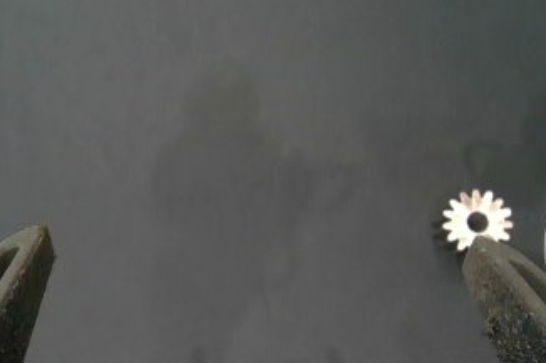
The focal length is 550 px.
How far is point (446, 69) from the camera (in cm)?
45.6
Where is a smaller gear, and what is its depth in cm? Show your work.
Location: (476, 218)
Endpoints: (442, 226), (509, 210)
Apparent span = √((509 − 442)² + (226 − 210)²) = 69 px
True span ≈ 4.9 cm
Depth = focal length × true span / apparent span = 550 × 4.9 / 69 = 39.1 cm
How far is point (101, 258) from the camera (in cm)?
46.5
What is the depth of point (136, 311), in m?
0.46
